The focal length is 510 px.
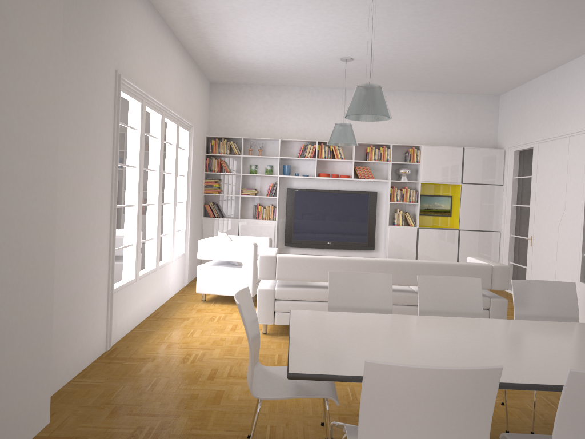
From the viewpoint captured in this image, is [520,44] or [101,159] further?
[520,44]

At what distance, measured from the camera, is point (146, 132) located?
5.68 metres

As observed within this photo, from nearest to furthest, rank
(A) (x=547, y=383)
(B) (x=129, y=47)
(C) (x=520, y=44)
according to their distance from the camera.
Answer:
(A) (x=547, y=383) < (B) (x=129, y=47) < (C) (x=520, y=44)

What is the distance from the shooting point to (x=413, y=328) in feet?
9.88

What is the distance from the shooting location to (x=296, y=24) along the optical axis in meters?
6.00

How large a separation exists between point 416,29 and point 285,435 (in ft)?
15.6

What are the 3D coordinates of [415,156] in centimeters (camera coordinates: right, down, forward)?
(221, -94, 911)

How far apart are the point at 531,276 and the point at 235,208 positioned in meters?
5.10

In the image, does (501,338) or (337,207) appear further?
(337,207)

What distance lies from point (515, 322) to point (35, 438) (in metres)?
3.02

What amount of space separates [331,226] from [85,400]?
20.5 ft

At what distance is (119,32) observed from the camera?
4.57 metres

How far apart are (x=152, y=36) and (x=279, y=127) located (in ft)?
13.3

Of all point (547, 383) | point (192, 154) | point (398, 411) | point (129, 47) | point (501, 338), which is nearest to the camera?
point (398, 411)

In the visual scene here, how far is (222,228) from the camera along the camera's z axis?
29.8ft

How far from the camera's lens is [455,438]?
1.80 metres

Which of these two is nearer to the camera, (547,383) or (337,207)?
(547,383)

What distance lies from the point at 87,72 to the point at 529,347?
11.8ft

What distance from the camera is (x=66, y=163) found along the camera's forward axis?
363 centimetres

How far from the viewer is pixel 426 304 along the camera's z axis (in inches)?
146

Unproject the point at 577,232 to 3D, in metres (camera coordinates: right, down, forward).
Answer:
(3.73, 0.31, 6.64)

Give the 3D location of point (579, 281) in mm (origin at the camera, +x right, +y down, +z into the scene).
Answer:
(3704, 937, 6535)

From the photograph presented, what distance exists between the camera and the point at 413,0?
5124 mm
